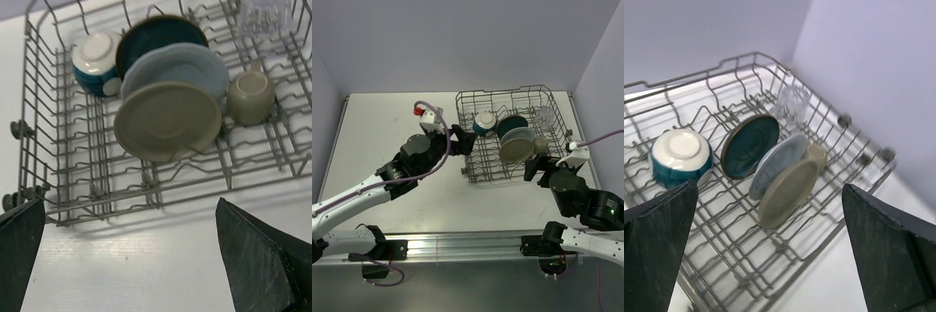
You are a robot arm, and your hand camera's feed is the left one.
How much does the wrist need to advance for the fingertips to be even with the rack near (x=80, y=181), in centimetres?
That'd be 21.5 centimetres.
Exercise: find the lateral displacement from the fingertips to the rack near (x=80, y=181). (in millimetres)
Probably 90 millimetres left.
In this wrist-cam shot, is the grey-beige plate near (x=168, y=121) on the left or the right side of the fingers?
My answer: right.
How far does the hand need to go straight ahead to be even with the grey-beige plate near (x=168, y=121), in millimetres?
Approx. 227 millimetres.
